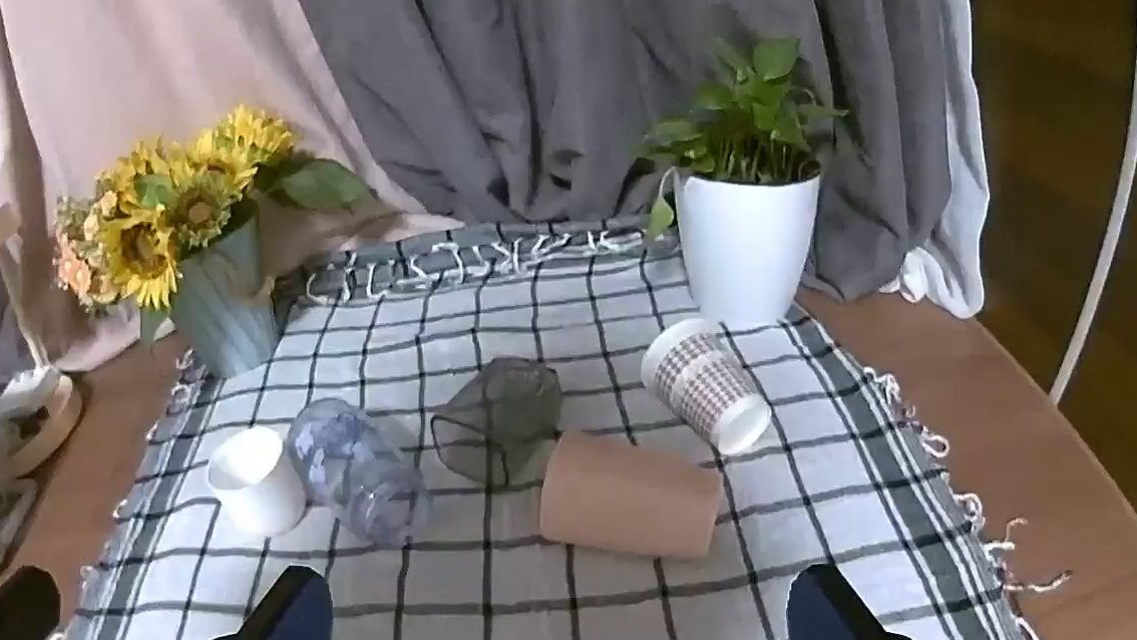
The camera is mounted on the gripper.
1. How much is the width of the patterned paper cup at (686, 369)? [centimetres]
6.2 cm
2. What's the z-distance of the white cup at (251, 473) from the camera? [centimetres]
44.4 cm
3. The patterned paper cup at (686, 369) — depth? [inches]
18.1 in
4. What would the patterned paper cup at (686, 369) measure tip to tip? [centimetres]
10.9 cm
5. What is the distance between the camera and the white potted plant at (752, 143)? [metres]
0.516 m
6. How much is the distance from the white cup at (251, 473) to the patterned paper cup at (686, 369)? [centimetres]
34.9 cm
